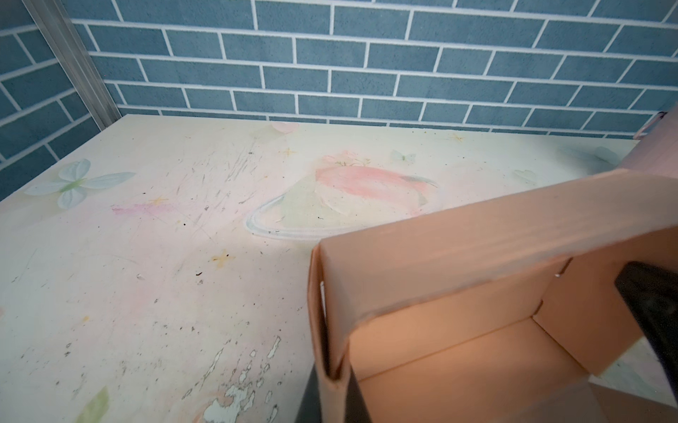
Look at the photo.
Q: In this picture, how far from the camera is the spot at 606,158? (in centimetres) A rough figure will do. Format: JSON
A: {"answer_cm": 44}
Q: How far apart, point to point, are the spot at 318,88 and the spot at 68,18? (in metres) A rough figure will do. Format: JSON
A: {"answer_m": 0.42}
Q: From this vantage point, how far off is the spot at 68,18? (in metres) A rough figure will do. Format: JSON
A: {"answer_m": 0.39}
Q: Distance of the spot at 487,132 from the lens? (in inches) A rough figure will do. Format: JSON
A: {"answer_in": 19}
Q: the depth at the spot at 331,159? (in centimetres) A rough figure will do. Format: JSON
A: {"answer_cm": 39}
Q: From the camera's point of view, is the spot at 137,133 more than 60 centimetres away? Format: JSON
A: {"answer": false}
